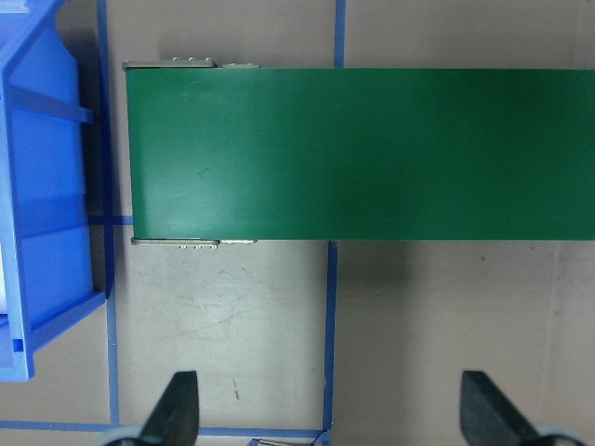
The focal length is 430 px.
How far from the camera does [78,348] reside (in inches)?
18.32

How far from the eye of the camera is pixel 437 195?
38.1cm

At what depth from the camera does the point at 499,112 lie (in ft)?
1.215

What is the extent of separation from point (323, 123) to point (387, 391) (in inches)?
11.71

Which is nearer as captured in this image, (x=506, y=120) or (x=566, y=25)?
(x=506, y=120)

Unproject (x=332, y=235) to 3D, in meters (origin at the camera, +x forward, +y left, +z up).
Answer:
(0.388, -0.028, -0.012)

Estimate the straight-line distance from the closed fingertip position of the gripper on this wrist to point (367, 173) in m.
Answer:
0.246

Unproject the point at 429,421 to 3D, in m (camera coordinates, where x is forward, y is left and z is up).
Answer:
(0.474, -0.141, -0.220)

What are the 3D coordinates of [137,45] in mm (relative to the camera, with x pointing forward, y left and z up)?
(426, 163, 176)

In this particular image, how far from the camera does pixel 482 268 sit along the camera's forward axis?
1.488 feet

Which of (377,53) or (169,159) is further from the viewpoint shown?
(377,53)

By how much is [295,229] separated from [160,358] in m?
0.219

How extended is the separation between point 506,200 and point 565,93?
0.334 ft

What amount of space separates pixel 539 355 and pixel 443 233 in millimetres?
203

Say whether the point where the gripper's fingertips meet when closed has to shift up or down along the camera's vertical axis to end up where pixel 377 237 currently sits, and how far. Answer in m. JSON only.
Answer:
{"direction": "up", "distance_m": 0.045}

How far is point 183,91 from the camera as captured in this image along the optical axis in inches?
14.56

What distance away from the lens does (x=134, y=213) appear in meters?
0.385

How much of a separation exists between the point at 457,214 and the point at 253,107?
20.3cm

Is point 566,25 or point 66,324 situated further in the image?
point 566,25

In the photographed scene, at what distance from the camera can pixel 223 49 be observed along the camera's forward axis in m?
0.426

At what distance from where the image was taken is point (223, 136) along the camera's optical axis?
0.376 meters

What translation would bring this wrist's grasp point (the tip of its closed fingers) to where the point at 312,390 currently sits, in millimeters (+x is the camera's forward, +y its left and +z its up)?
(309, 0, -126)

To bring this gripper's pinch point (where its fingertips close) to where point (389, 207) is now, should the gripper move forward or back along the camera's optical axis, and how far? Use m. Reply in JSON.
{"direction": "forward", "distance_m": 0.223}

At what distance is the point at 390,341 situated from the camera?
1.519 ft

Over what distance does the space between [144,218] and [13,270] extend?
4.20 inches
